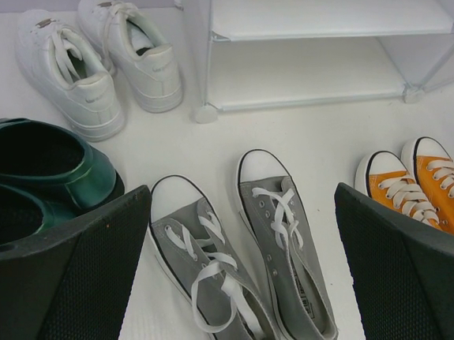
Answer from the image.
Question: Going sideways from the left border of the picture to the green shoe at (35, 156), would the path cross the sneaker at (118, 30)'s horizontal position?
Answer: no

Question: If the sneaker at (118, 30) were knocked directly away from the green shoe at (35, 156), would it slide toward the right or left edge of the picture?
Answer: right

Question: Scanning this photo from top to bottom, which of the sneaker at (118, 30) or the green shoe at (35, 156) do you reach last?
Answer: the green shoe

